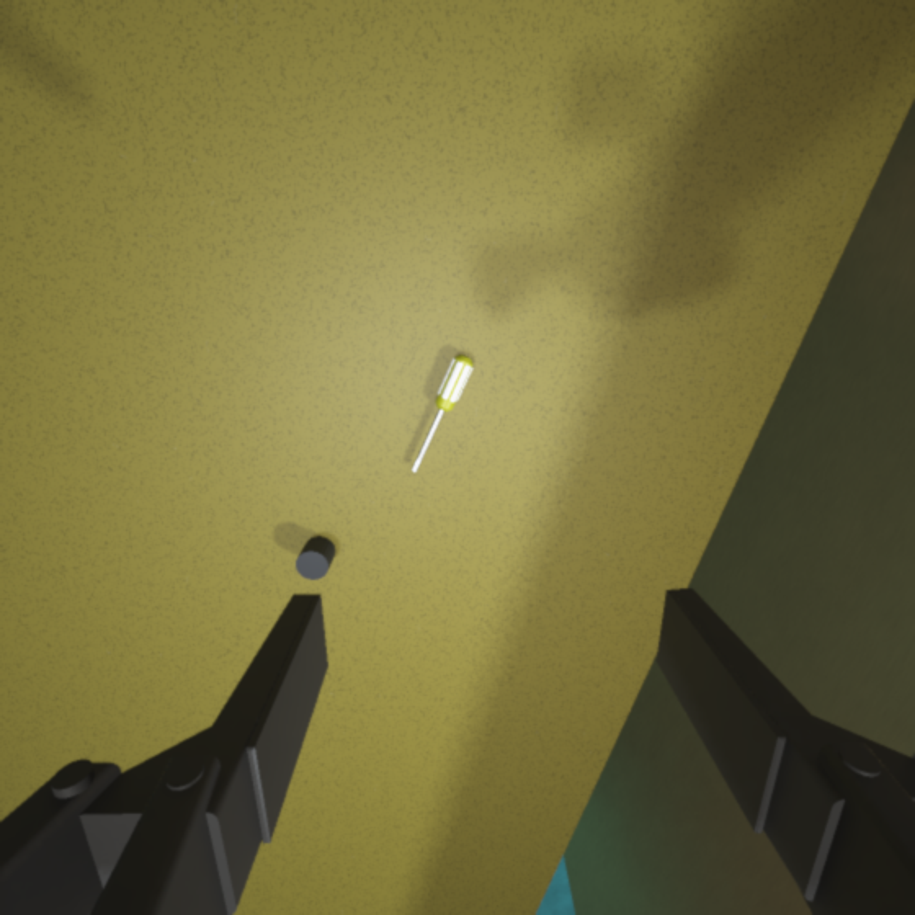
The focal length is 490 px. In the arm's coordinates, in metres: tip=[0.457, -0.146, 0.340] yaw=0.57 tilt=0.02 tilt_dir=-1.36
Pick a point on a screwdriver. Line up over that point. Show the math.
Screwdriver: at (448, 396)
Spot straight below the gripper: (464, 392)
Offset right in the picture ~ -0.012 m
Offset up in the picture ~ 0.000 m
Picture right, in the arm's axes = (cos(yaw), sin(yaw)) = (cos(0.57), sin(0.57)) = (0.842, 0.540)
Picture up, in the arm's axes = (-sin(yaw), cos(yaw)) = (-0.540, 0.842)
Move = offset right * picture right + offset up * picture up = -0.012 * (0.842, 0.540) + 0.000 * (-0.540, 0.842) = (-0.010, -0.006) m
Target = tip + move = (0.457, -0.146) + (-0.010, -0.006) = (0.447, -0.152) m
Distance to move = sqrt((-0.010)**2 + (-0.006)**2) = 0.012 m
Lined up to begin with (within 0.02 m)? 0.012 < 0.02, so yes
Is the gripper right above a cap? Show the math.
Cap: at (316, 557)
Spot straight below the gripper: (464, 392)
Offset right in the picture ~ -0.120 m
Offset up in the picture ~ -0.130 m
Picture right, in the arm's axes = (cos(yaw), sin(yaw)) = (cos(0.57), sin(0.57)) = (0.842, 0.540)
Picture up, in the arm's axes = (-sin(yaw), cos(yaw)) = (-0.540, 0.842)
Move = offset right * picture right + offset up * picture up = -0.120 * (0.842, 0.540) + (-0.130) * (-0.540, 0.842) = (-0.031, -0.174) m
Target = tip + move = (0.457, -0.146) + (-0.031, -0.174) = (0.426, -0.320) m
Distance to move = sqrt((-0.031)**2 + (-0.174)**2) = 0.177 m
Lined up (within 0.02 m)? 0.177 >= 0.02, so no
